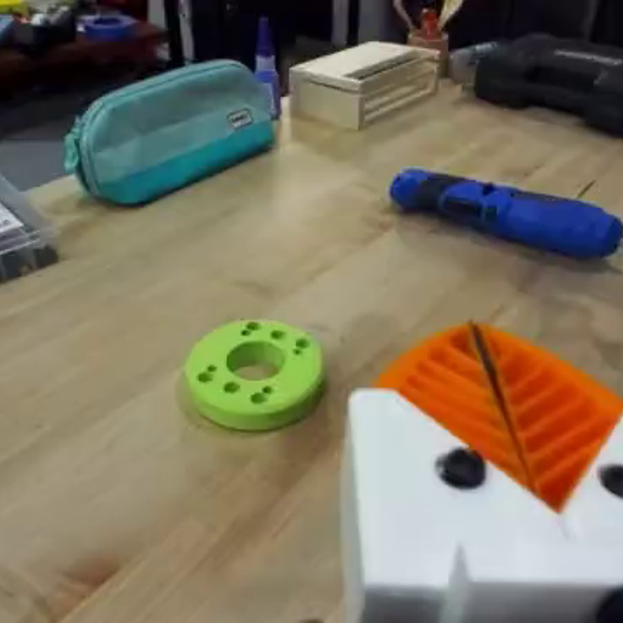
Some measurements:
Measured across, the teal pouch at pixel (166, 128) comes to 10.6 cm.
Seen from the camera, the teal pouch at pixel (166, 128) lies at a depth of 62.1 cm.
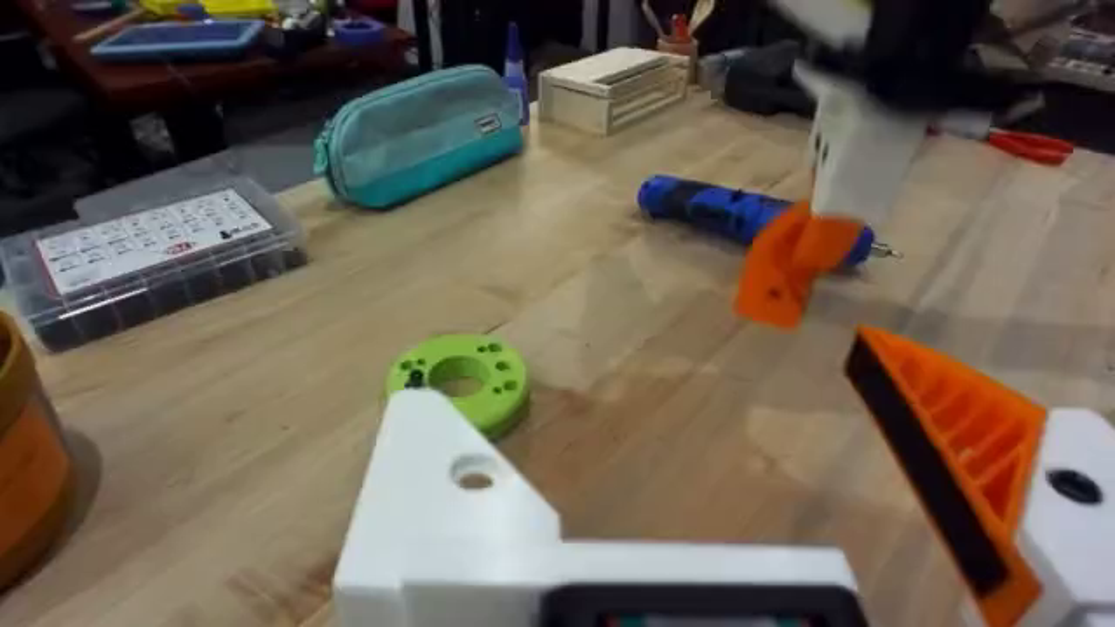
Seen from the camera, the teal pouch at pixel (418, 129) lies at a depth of 63.1 cm.
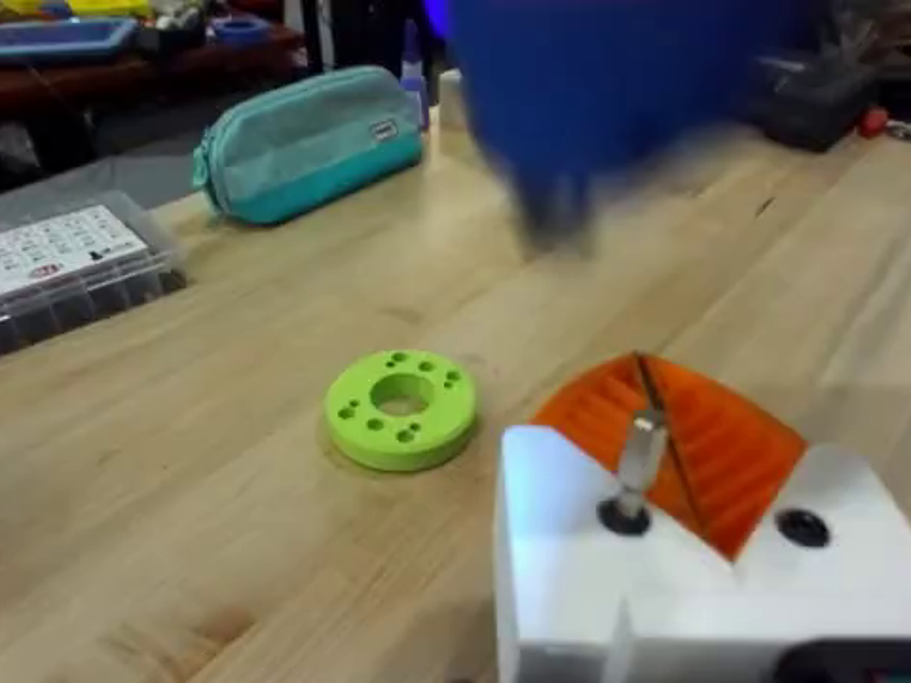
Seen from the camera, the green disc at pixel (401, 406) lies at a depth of 42.1 cm.
